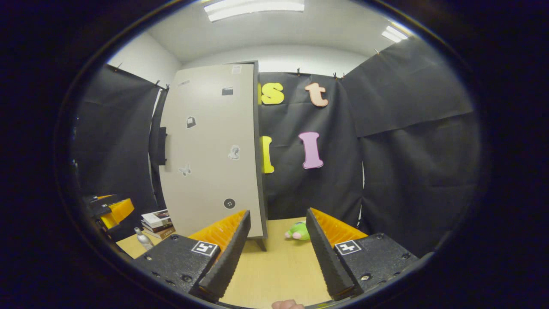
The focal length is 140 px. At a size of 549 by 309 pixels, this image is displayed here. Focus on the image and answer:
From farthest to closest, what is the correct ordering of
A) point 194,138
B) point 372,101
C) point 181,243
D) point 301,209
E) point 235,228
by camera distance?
point 301,209, point 372,101, point 194,138, point 235,228, point 181,243

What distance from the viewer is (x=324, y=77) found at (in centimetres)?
108.1

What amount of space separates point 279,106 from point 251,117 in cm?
71.7

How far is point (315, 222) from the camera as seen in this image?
11.6 centimetres

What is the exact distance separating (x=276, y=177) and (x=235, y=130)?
0.692 m

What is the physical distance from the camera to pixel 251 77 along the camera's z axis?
488 millimetres

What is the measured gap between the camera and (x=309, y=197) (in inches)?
42.07

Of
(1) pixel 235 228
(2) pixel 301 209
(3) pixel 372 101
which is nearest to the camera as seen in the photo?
(1) pixel 235 228

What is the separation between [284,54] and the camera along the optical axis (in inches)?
43.93

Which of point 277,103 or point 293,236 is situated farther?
point 277,103

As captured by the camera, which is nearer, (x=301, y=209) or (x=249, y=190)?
(x=249, y=190)

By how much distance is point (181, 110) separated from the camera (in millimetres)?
449

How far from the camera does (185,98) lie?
452mm

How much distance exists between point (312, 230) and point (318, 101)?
47.73 inches

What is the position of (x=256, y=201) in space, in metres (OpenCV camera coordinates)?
(-0.068, 0.174, 0.463)

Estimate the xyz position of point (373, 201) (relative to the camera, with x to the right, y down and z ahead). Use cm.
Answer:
(82.9, 41.8, 88.8)

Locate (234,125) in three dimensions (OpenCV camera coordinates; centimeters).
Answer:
(-14.7, -13.0, 47.1)

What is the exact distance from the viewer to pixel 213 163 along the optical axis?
1.491ft

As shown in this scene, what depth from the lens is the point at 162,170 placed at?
0.430 meters

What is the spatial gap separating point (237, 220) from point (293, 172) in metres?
0.973

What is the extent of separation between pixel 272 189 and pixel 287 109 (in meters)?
0.763

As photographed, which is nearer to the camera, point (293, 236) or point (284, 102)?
point (293, 236)

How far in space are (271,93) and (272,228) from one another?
1.229 m
